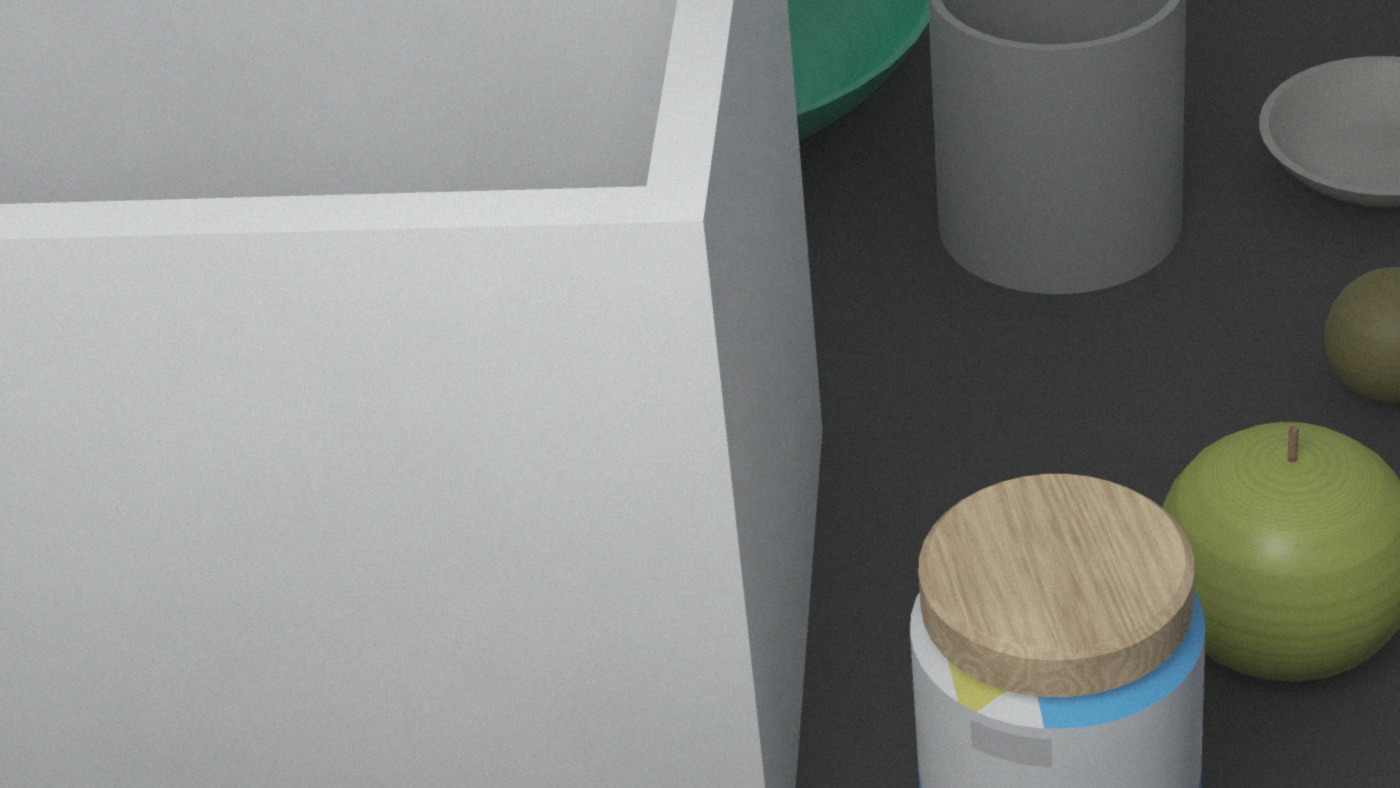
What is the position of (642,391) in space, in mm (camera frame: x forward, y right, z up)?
(594, -12, 1)

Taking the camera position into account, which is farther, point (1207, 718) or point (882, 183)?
point (882, 183)

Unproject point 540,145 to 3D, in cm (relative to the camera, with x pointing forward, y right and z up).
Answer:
(78.6, -4.4, 6.8)

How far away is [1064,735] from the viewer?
2.038ft

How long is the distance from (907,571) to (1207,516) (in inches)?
4.12

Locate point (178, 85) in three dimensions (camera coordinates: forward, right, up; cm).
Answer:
(78.3, -14.2, 8.4)

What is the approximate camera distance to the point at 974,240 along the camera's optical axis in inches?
35.48

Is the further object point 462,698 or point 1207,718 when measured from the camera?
point 1207,718

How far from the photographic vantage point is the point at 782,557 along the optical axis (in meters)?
0.721

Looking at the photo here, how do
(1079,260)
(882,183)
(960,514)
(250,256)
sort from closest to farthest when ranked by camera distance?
1. (250,256)
2. (960,514)
3. (1079,260)
4. (882,183)

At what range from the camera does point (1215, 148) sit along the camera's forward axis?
3.123 feet

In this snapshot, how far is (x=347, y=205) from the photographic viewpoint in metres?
0.581

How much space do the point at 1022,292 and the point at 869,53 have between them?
130mm

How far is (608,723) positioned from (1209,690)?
18.6 centimetres

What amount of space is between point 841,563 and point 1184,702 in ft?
0.626

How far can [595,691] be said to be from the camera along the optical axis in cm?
65.1

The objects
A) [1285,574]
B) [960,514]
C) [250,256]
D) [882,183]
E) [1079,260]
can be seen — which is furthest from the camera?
[882,183]

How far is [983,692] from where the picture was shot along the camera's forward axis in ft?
2.054

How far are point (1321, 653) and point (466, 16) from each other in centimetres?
27.7

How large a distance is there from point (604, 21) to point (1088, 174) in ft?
0.602

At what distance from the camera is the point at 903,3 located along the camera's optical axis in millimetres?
988

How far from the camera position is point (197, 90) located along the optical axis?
0.783 metres

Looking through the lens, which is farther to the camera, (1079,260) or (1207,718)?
(1079,260)
